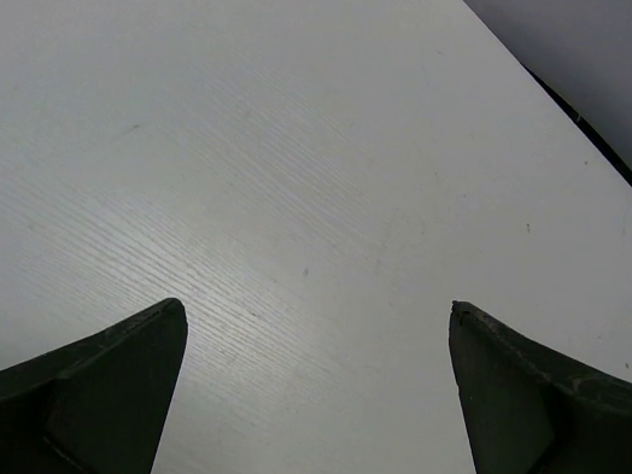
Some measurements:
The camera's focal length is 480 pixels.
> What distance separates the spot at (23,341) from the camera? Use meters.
Looks like 0.268 m.
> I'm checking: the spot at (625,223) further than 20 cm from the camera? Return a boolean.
True
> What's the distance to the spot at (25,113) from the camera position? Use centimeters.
29.5 cm from the camera.
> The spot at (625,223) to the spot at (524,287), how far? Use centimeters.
Just about 21.3 cm.
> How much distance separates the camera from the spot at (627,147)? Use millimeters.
It's 604 mm away.
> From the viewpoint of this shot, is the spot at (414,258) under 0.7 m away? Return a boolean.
True
